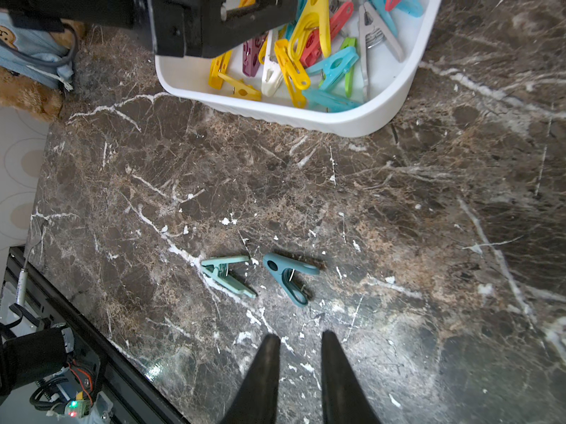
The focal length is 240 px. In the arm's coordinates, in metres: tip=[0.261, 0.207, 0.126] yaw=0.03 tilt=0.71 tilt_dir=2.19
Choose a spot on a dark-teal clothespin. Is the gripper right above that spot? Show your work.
Dark-teal clothespin: at (282, 265)
Going straight down, the gripper lands at: (359, 290)
Gap right in the image: about -0.065 m
Gap up in the image: about 0.017 m
Image right, in the arm's axes = (cos(yaw), sin(yaw)) = (cos(0.03), sin(0.03)) = (1.000, 0.030)
Image up, in the arm's axes = (-sin(yaw), cos(yaw)) = (-0.030, 1.000)
Move = gap right * image right + gap up * image up = -0.065 * (1.000, 0.030) + 0.017 * (-0.030, 1.000) = (-0.066, 0.015) m
Goal = tip + move = (0.261, 0.207) + (-0.066, 0.015) = (0.195, 0.222) m
Distance to move = sqrt((-0.066)^2 + 0.015^2) = 0.068 m
Lined up (within 0.02 m)? 0.068 >= 0.02, so no
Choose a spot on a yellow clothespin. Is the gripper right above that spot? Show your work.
Yellow clothespin: at (315, 16)
Going straight down, the gripper lands at: (359, 290)
Gap right in the image: about -0.022 m
Gap up in the image: about 0.206 m
Image right, in the arm's axes = (cos(yaw), sin(yaw)) = (cos(0.03), sin(0.03)) = (1.000, 0.030)
Image up, in the arm's axes = (-sin(yaw), cos(yaw)) = (-0.030, 1.000)
Move = gap right * image right + gap up * image up = -0.022 * (1.000, 0.030) + 0.206 * (-0.030, 1.000) = (-0.028, 0.205) m
Goal = tip + move = (0.261, 0.207) + (-0.028, 0.205) = (0.233, 0.412) m
Distance to move = sqrt((-0.028)^2 + 0.205^2) = 0.207 m
Lined up (within 0.02 m)? 0.207 >= 0.02, so no
